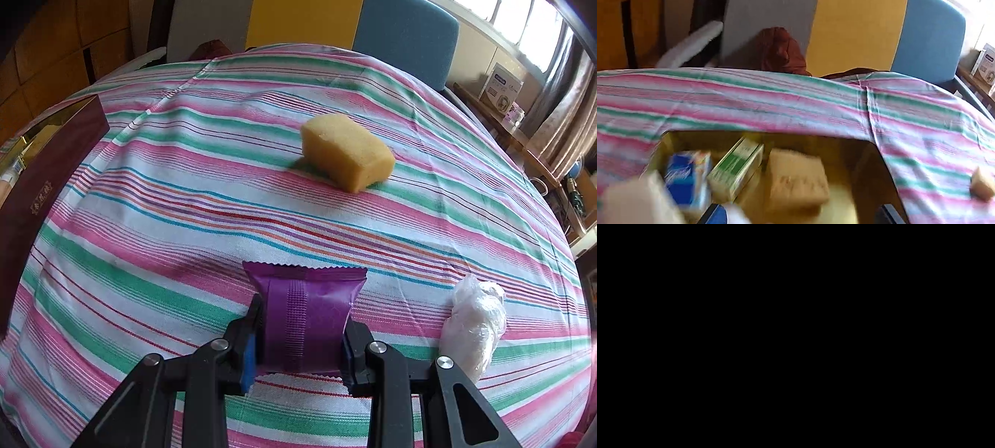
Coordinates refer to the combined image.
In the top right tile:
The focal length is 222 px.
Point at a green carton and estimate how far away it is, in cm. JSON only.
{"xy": [735, 169], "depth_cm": 23.5}
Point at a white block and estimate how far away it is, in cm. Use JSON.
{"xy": [638, 217], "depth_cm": 11.5}
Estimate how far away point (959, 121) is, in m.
0.450
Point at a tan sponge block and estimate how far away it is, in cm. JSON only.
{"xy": [797, 179], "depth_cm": 23.9}
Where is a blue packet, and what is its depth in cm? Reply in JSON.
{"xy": [686, 176], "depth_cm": 22.2}
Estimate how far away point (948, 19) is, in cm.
77.1
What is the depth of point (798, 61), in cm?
79.5
